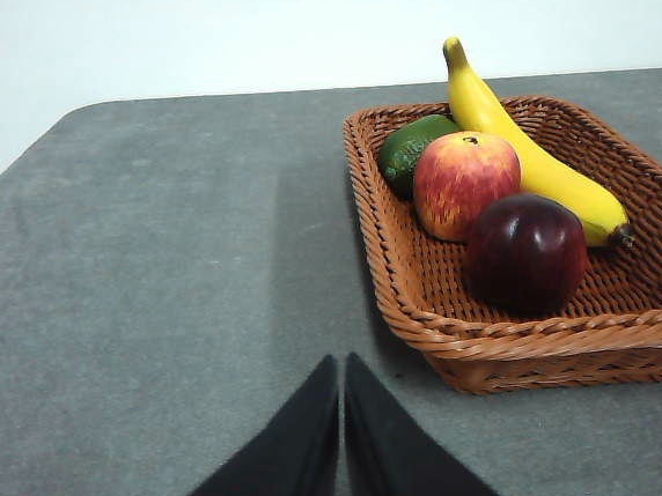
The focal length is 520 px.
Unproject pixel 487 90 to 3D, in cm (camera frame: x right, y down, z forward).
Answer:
(12.1, -12.2, 40.5)

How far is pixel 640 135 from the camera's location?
0.530 meters

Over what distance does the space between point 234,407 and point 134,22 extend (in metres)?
0.554

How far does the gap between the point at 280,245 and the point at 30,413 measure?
18.4 cm

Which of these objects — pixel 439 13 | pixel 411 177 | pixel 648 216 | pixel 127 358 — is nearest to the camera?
pixel 127 358

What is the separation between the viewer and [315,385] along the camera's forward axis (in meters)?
0.105

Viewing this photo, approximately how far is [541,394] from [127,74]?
62.7cm

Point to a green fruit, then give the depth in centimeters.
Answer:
[413,150], 38.3 centimeters

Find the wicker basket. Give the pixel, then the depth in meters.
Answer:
(506,328), 0.210 meters

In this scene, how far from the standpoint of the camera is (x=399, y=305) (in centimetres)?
22.7

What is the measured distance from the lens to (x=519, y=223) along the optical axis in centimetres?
27.0

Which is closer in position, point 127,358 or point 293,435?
point 293,435

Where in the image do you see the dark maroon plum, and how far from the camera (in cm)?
(527,251), 26.5 cm

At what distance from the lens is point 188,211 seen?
43.6cm

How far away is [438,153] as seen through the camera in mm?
334

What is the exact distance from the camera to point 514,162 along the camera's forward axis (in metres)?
0.332

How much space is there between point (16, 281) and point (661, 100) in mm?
687

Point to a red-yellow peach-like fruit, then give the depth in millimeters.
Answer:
[464,180], 321 millimeters

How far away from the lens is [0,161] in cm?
72.6

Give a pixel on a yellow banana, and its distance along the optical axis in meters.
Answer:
[531,150], 0.373 meters

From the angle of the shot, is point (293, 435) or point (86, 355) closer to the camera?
point (293, 435)

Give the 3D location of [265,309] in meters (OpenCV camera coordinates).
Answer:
(-0.040, 0.038, 0.324)
